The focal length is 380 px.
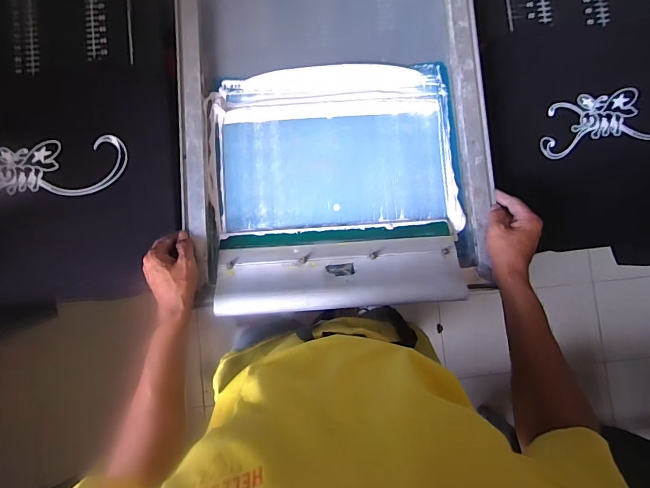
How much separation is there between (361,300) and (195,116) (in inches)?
14.63

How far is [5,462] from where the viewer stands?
1237 millimetres

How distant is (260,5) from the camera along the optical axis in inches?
24.57

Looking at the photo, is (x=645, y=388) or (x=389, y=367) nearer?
(x=389, y=367)

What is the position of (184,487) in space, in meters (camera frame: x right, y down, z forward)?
(-0.099, 0.171, 0.263)

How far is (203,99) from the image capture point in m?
0.603

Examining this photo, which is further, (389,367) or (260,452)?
(389,367)

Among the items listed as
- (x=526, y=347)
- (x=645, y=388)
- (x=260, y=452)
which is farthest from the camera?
(x=645, y=388)

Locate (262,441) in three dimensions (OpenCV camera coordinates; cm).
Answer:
(-4.7, 14.8, 28.3)

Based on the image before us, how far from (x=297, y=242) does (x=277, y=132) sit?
18.0 cm

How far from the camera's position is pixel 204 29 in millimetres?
615

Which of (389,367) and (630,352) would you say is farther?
(630,352)

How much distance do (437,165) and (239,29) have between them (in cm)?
38.9

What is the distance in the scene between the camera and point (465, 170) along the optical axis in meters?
0.586

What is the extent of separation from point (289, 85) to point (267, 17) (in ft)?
0.391

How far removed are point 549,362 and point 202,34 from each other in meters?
0.689

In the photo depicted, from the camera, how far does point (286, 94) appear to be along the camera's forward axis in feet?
2.007

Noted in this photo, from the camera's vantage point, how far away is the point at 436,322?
4.442ft

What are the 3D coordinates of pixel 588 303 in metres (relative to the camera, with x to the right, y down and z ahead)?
(0.958, 0.217, 1.394)

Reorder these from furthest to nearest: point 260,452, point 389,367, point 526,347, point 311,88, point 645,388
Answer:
point 645,388
point 311,88
point 526,347
point 389,367
point 260,452

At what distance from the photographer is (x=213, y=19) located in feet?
2.026

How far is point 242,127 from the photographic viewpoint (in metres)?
0.602

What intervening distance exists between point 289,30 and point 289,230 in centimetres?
33.2
